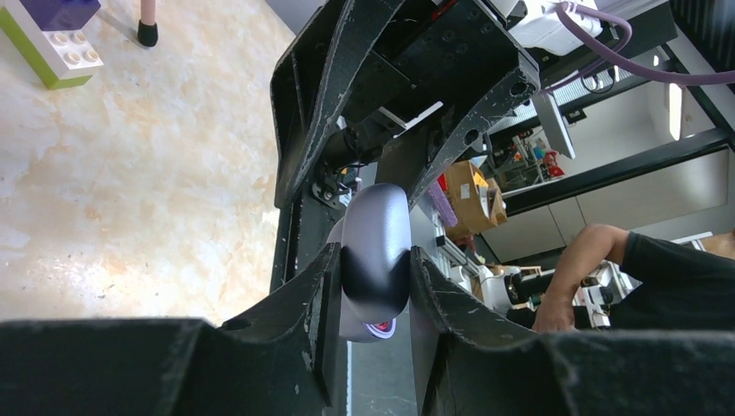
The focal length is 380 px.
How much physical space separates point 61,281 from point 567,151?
115.2 cm

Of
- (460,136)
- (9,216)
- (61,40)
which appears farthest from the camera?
(61,40)

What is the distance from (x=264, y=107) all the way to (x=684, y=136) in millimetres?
4568

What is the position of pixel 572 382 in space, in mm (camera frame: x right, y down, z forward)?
(17, 15, 31)

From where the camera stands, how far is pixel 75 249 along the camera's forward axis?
0.301 metres

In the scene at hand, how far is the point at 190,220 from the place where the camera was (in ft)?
1.315

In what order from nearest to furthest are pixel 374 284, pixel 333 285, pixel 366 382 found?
pixel 333 285, pixel 374 284, pixel 366 382

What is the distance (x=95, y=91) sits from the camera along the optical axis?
1.171 ft

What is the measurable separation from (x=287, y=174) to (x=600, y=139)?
4969 mm

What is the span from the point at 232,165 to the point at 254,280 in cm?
14.9

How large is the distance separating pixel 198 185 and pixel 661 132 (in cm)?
495.1

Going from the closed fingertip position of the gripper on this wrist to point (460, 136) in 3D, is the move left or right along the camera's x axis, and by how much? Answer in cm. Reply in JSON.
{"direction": "right", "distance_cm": 4.6}

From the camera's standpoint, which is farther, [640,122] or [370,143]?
[640,122]

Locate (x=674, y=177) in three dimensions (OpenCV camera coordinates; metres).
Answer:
(3.120, -0.319, 3.833)

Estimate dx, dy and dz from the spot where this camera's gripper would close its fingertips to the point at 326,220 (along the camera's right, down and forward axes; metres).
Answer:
(-0.078, 0.001, 0.469)

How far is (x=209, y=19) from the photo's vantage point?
0.531 meters

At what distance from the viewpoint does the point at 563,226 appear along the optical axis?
452.5 cm

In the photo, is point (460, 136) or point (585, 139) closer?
point (460, 136)

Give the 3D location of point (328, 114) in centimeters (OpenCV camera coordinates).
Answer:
(-2.0, -4.2, 16.8)

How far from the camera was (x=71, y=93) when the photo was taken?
33.8cm

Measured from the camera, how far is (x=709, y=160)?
3.677m

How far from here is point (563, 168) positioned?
4525mm

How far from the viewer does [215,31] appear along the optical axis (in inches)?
21.06

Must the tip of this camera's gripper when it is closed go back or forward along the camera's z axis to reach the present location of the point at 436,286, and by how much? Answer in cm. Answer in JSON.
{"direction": "back", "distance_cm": 4.8}

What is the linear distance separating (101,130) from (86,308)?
16.6 cm

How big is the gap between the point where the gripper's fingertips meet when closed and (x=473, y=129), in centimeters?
9.6

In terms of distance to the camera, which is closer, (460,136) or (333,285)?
(333,285)
